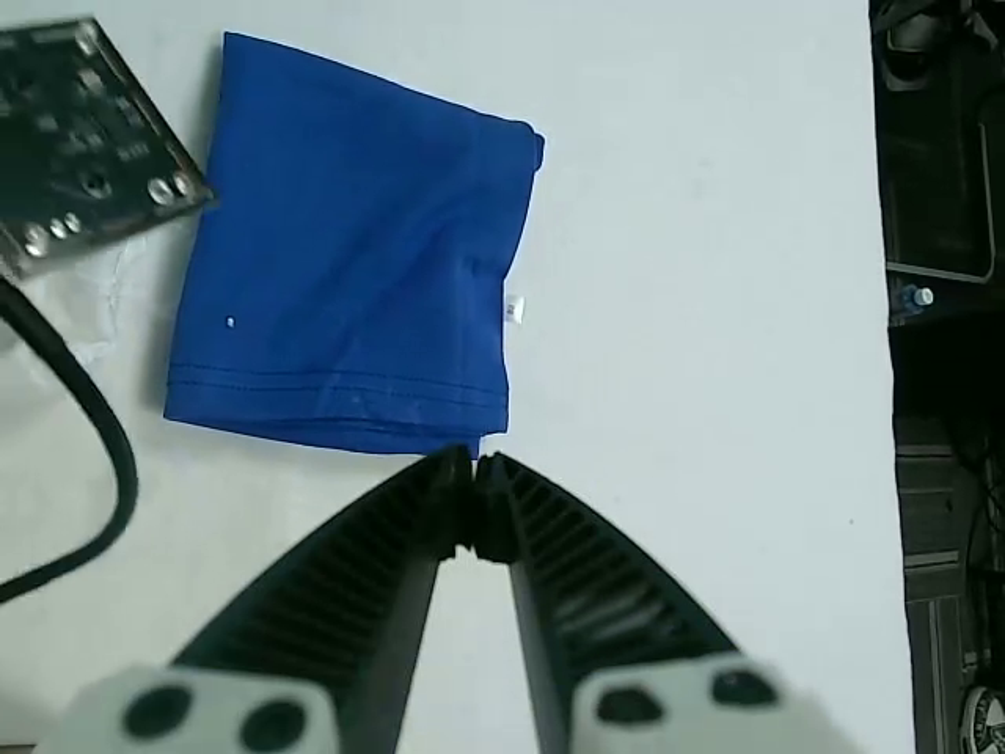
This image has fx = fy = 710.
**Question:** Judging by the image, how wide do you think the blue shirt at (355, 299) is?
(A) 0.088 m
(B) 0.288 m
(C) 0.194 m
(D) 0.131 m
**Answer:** (D) 0.131 m

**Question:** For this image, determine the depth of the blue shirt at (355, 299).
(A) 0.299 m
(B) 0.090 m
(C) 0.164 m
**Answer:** (A) 0.299 m

